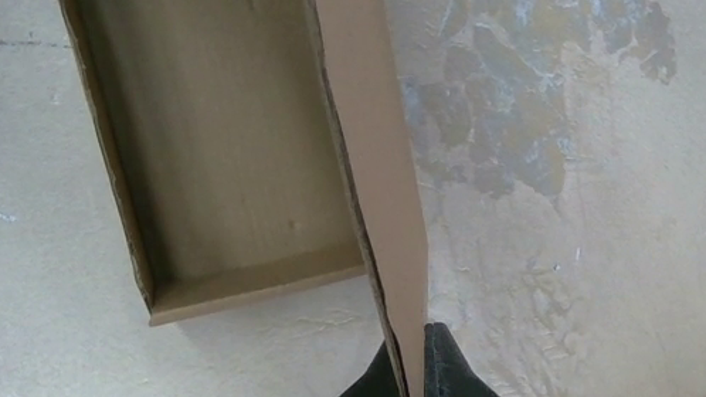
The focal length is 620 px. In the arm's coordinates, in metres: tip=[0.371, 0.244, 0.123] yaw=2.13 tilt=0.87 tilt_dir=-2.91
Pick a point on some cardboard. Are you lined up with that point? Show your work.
Cardboard: pixel (227, 26)
Going straight down, the gripper lands at: (330, 287)
Offset right in the picture ≈ -0.035 m
Offset up in the picture ≈ 0.100 m
Picture right, in the arm's axes = (cos(yaw), sin(yaw)) = (cos(2.13), sin(2.13)) = (-0.531, 0.848)
Picture up, in the arm's axes = (-sin(yaw), cos(yaw)) = (-0.848, -0.531)
Move = offset right * picture right + offset up * picture up = -0.035 * (-0.531, 0.848) + 0.100 * (-0.848, -0.531) = (-0.066, -0.083) m
Target = tip + move = (0.371, 0.244) + (-0.066, -0.083) = (0.305, 0.161) m
Distance to move = sqrt((-0.066)^2 + (-0.083)^2) = 0.106 m
Lined up (within 0.02 m)? 0.106 >= 0.02, so no
